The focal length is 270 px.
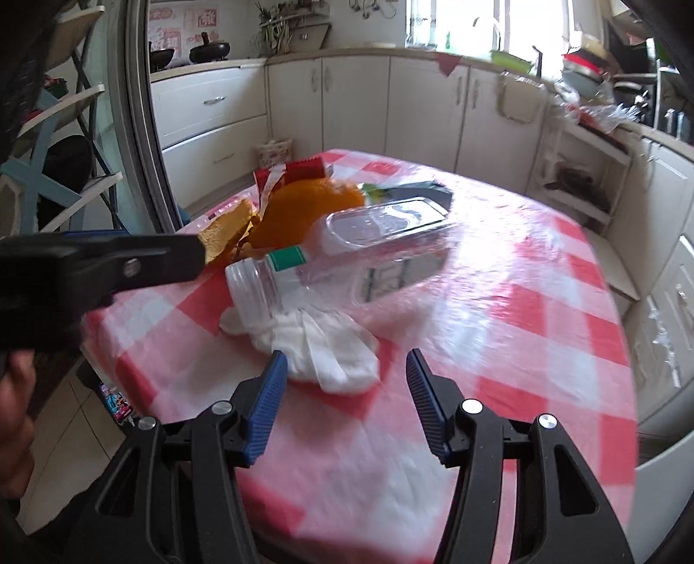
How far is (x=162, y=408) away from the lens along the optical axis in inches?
4.83

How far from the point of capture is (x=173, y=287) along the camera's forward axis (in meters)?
0.20

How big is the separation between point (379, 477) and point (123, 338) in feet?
0.69

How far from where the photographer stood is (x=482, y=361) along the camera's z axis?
158 millimetres

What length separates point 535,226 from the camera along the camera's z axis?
30.0 cm

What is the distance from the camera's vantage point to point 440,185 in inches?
10.20

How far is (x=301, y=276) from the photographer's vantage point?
0.15m

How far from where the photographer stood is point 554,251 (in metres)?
0.26

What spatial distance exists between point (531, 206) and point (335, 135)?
123.6 cm

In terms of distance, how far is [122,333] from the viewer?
158 mm

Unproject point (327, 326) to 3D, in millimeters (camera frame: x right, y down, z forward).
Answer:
(-12, 22, 157)

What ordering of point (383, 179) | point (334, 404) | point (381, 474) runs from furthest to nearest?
point (383, 179), point (334, 404), point (381, 474)

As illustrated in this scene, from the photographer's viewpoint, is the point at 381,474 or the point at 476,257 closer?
the point at 381,474

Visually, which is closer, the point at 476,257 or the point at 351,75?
the point at 476,257

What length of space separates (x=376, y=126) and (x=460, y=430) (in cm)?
140.7

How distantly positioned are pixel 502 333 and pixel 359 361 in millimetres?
115

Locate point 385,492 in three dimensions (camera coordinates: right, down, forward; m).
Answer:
(0.019, 0.098, 0.100)

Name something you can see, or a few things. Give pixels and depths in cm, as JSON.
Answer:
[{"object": "crumpled white tissue", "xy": [321, 343], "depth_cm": 14.6}]
